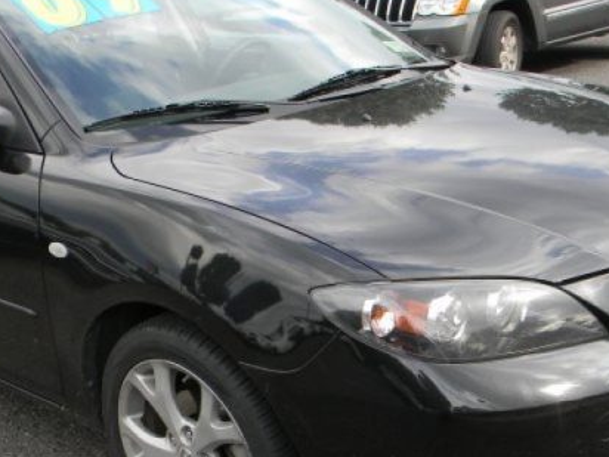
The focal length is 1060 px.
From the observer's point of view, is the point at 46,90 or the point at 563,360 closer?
the point at 563,360

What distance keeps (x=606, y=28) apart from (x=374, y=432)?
9.80 metres

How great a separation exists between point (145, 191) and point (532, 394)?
3.69 feet

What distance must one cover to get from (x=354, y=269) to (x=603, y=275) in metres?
0.57

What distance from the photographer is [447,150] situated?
2912mm

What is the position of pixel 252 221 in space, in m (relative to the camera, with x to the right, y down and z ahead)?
(-0.13, -0.02, 2.53)

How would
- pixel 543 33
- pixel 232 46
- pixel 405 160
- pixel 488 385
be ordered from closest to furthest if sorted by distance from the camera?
pixel 488 385 < pixel 405 160 < pixel 232 46 < pixel 543 33

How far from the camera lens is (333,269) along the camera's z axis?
236 centimetres

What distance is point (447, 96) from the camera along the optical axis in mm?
3477

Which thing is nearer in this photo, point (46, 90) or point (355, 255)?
point (355, 255)

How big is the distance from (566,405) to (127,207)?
1208mm

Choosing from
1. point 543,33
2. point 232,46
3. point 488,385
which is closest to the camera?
point 488,385

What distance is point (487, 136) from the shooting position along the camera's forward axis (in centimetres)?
303

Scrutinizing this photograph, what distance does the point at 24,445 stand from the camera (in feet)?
11.8

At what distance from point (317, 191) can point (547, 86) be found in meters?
1.39

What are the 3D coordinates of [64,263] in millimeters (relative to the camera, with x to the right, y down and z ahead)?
(-659, 97, 2890)

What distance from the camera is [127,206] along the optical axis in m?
2.75

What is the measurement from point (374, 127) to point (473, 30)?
6731 millimetres

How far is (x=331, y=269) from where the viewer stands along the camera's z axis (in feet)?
7.74

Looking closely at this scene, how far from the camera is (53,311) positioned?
117 inches

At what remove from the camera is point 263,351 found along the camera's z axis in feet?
7.87

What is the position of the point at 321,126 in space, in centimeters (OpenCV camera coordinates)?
(5, -30, 312)
